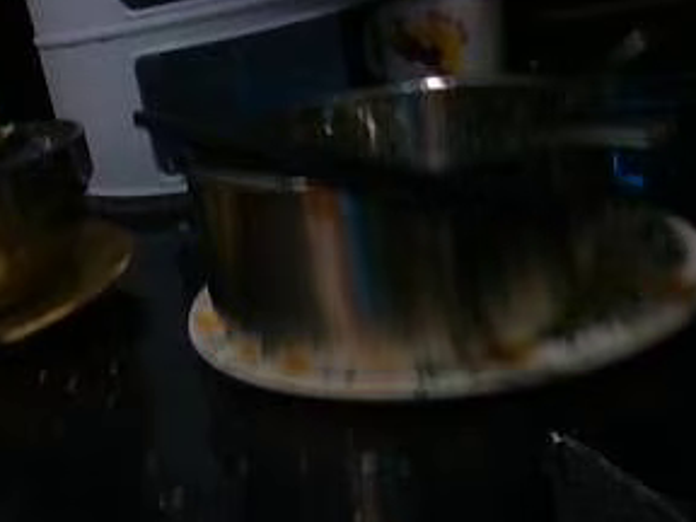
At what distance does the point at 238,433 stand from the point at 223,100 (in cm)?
31.9

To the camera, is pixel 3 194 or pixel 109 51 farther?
pixel 109 51

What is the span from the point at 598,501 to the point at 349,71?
54.9 cm

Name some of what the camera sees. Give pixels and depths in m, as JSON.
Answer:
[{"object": "steel pot", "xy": [421, 223], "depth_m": 0.289}]

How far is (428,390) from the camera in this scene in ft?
0.967

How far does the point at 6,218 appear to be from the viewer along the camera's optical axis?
383 mm

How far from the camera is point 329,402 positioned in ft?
1.037

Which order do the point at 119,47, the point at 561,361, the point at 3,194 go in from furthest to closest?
the point at 119,47
the point at 3,194
the point at 561,361

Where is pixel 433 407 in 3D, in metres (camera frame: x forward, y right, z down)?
(0.304, 0.025, 0.044)

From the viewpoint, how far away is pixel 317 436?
297 mm

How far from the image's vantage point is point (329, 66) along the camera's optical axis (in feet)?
2.007

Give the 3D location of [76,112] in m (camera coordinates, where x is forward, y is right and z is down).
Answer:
(0.586, -0.166, -0.093)

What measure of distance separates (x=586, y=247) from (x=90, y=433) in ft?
0.558

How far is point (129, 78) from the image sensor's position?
572 mm

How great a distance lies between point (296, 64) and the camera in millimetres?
596

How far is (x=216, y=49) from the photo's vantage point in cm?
57.0

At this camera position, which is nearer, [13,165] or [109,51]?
[13,165]

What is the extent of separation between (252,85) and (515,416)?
0.348m
